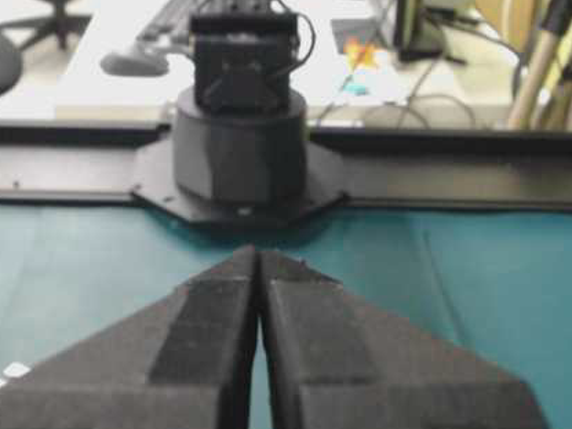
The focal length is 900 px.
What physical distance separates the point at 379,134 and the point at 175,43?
0.405 meters

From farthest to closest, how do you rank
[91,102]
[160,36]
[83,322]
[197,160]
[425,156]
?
[160,36] → [91,102] → [425,156] → [197,160] → [83,322]

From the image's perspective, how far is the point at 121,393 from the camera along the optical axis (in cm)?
8.1

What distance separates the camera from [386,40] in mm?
1204

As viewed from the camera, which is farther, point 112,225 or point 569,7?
point 569,7

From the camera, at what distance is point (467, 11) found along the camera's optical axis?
1.241 meters

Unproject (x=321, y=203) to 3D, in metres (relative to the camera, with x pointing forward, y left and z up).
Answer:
(0.765, -0.031, 0.009)

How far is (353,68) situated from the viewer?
3.677 ft

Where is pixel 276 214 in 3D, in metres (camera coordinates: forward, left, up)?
(0.746, 0.007, 0.000)

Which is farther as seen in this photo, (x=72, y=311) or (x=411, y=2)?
(x=411, y=2)

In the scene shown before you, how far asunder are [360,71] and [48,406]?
3.568ft

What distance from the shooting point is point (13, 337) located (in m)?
0.618

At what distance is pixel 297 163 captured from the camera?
753 mm

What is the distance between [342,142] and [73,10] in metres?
2.204

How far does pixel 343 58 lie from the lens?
1179 millimetres

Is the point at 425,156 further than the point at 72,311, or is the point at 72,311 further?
the point at 425,156

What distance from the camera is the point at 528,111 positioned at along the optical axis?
1.002m

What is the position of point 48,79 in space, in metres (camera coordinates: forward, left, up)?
(2.620, 0.688, 0.393)

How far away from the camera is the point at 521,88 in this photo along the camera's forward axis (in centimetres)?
101.6

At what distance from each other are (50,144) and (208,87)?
0.234 m

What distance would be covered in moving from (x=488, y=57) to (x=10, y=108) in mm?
1604

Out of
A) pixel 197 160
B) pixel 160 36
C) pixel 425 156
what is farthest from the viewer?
pixel 160 36

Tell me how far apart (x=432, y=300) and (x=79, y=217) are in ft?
0.996
